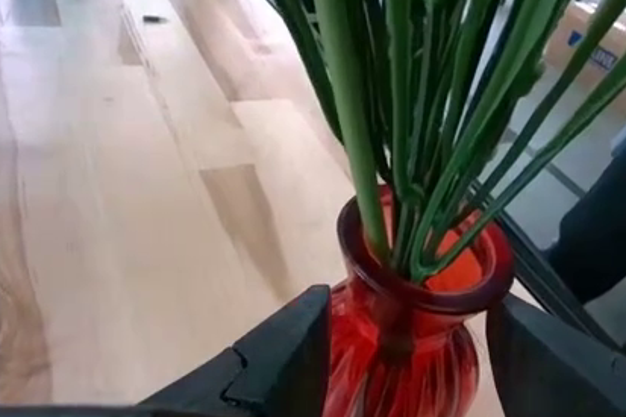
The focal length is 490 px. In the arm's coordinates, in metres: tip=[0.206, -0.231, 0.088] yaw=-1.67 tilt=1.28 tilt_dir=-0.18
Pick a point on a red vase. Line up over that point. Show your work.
Red vase: pixel (405, 354)
Going straight down, the gripper lands at: (416, 313)
Error right in the image ≈ -0.001 m
Error up in the image ≈ -0.007 m
Image right, in the arm's axes = (cos(yaw), sin(yaw)) = (cos(-1.67), sin(-1.67)) = (-0.099, -0.995)
Image up, in the arm's axes = (-sin(yaw), cos(yaw)) = (0.995, -0.099)
Move = error right × image right + error up × image up = -0.001 × (-0.099, -0.995) + (-0.007) × (0.995, -0.099) = (-0.007, 0.002) m
Target = tip + move = (0.206, -0.231) + (-0.007, 0.002) = (0.199, -0.229) m
Length of the move = √((-0.007)² + 0.002²) = 0.007 m
Already lined up (within 0.02 m)? 0.007 < 0.02, so yes
